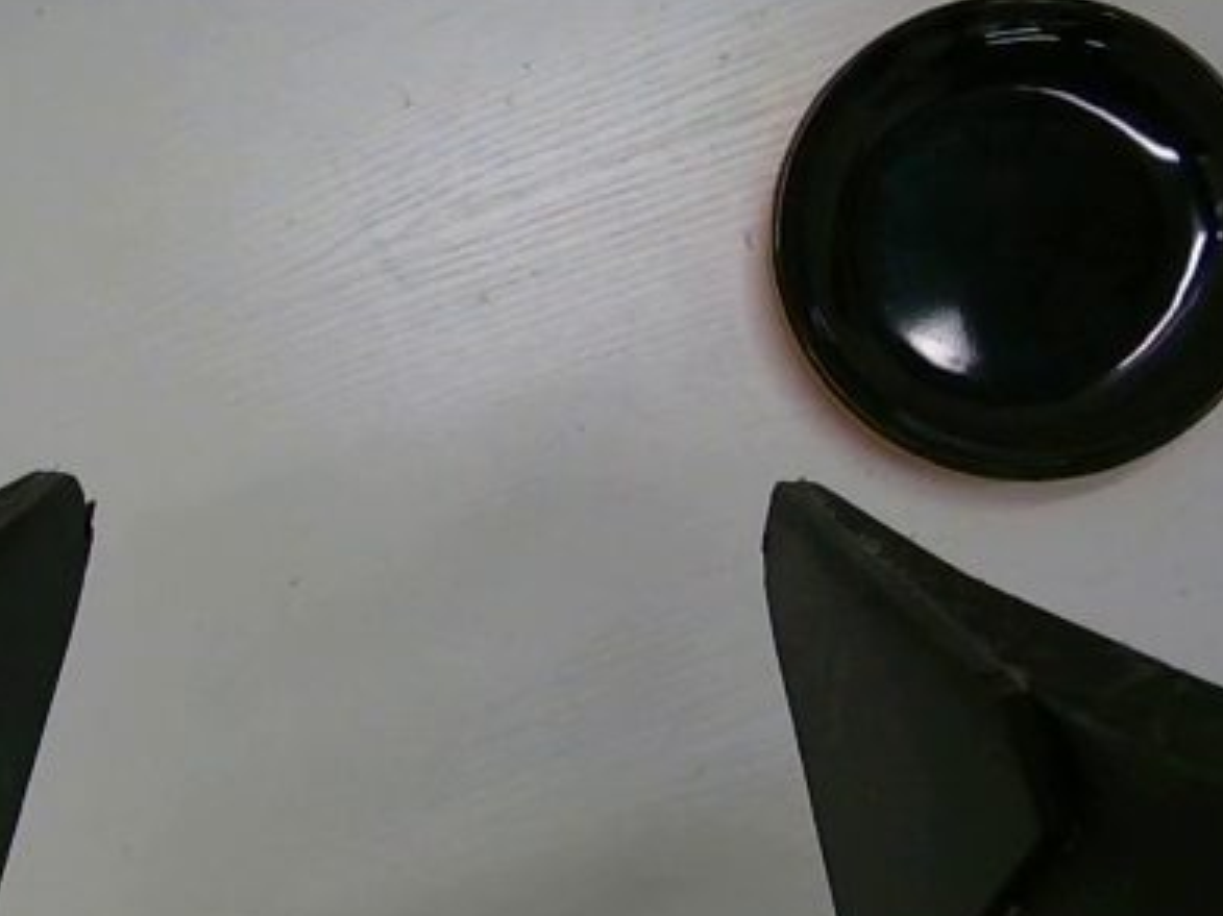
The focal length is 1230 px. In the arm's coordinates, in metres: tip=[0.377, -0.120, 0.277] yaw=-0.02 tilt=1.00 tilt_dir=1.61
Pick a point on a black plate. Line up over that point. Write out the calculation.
Black plate: at (1033, 232)
Spot straight below the gripper: (518, 508)
Offset right in the image ≈ 0.162 m
Offset up in the image ≈ 0.086 m
Image right, in the arm's axes = (cos(yaw), sin(yaw)) = (cos(-0.02), sin(-0.02)) = (1.000, -0.020)
Image up, in the arm's axes = (-sin(yaw), cos(yaw)) = (0.020, 1.000)
Move = offset right × image right + offset up × image up = 0.162 × (1.000, -0.020) + 0.086 × (0.020, 1.000) = (0.164, 0.083) m
New position = tip + move = (0.377, -0.120) + (0.164, 0.083) = (0.541, -0.037) m
Length of the move = √(0.164² + 0.083²) = 0.184 m
Lined up before the move (within 0.02 m)? 0.184 ≥ 0.02, so no
